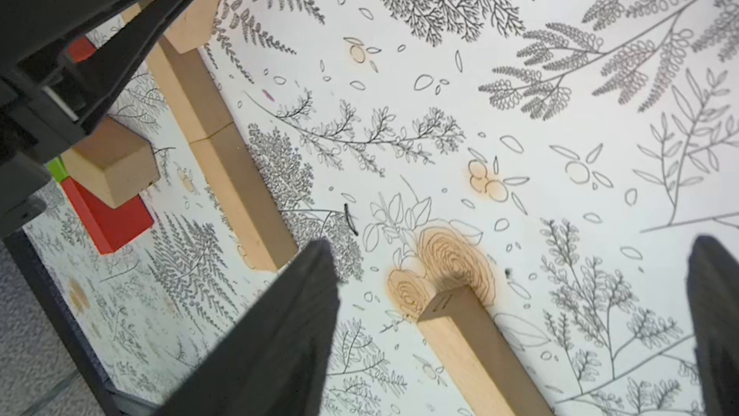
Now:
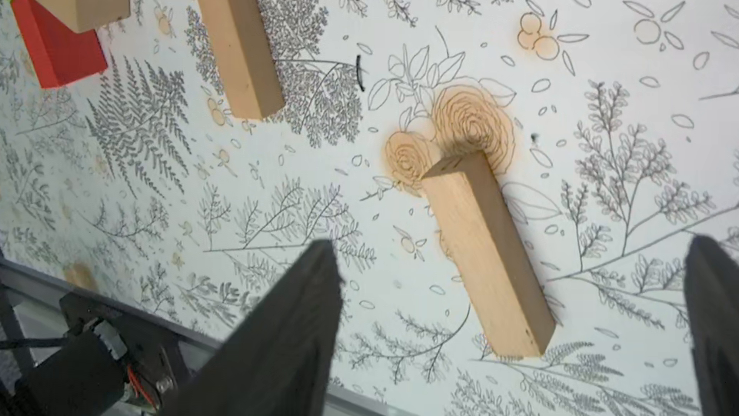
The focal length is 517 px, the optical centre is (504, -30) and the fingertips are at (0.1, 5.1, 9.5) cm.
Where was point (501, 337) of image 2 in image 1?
out of view
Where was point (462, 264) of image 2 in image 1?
[470, 399]
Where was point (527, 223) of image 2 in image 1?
[523, 350]
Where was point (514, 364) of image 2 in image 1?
out of view
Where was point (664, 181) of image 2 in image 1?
[631, 308]
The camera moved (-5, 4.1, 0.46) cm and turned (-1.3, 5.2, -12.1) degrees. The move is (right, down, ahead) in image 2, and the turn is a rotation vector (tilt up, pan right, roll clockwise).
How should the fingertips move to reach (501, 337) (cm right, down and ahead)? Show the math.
Same point in image 1: out of view, so can't triangulate
Depth ≈ 20.7 cm
Right of the camera ≈ -0.1 cm
Down from the camera ≈ 13.7 cm
From the fingertips = (right, down, depth) − fingertips = (-0.1, 13.7, 20.7) − (0.1, 5.1, 9.5) = (-0.2, 8.6, 11.2) cm
Between the fingers? no
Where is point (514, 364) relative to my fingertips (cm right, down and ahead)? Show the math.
Same point in image 1: out of view, so can't triangulate
Depth ≈ 22.9 cm
Right of the camera ≈ 0.4 cm
Down from the camera ≈ 16.3 cm
From the fingertips = (right, down, depth) − fingertips = (0.4, 16.3, 22.9) − (0.1, 5.1, 9.5) = (0.3, 11.2, 13.4) cm
Between the fingers? no
